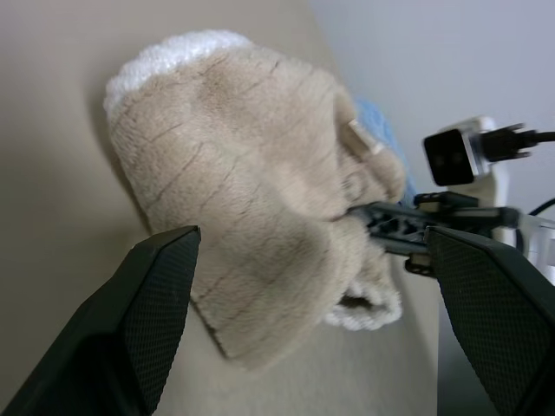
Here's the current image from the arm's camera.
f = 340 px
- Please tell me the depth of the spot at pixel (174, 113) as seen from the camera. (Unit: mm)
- Estimated at 116 mm.
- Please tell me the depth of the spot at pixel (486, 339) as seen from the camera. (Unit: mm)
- Estimated at 74 mm.
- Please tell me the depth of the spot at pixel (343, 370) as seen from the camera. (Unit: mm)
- Estimated at 217 mm.
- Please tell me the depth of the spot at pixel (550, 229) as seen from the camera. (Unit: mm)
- Estimated at 239 mm.
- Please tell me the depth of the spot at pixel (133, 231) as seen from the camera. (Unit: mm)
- Estimated at 113 mm.
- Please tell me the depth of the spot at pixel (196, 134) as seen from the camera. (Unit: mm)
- Estimated at 117 mm.
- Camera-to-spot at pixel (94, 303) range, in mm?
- Roughly 63 mm from the viewpoint.
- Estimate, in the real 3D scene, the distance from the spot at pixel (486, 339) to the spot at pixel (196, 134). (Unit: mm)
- About 101 mm, straight-line.
